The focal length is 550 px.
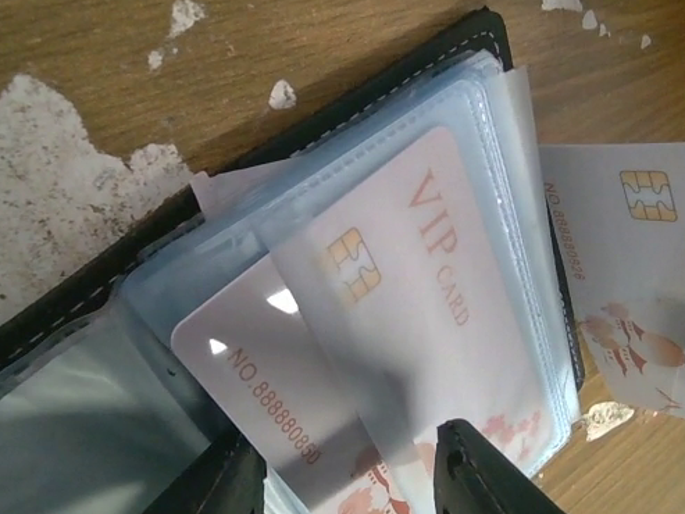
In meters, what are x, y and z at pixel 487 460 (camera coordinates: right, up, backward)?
(0.020, -0.028, -0.075)

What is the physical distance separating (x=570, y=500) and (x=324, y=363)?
0.13 meters

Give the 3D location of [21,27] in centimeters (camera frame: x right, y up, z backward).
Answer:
(-3.9, 2.8, -6.6)

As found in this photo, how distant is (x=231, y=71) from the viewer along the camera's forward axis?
0.08m

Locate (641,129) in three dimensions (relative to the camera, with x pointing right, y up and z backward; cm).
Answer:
(7.8, 3.3, -14.1)

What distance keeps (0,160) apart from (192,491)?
0.158 ft

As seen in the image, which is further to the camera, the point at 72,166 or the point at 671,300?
the point at 671,300

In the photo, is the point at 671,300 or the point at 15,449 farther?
the point at 671,300

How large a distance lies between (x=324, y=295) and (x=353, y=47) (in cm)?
4.1

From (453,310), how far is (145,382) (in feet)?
0.18

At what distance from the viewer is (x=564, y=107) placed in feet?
0.40

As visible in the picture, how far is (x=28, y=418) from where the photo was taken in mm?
71

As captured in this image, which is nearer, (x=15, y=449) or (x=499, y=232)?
(x=15, y=449)

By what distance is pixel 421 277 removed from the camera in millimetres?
93

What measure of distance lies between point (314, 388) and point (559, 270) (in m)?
0.07

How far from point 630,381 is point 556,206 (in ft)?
0.19

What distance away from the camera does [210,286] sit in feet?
0.25

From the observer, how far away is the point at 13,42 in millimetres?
65

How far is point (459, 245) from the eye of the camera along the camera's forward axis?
0.315 ft

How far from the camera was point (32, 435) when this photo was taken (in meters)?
0.07

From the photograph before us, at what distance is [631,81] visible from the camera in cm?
13.4
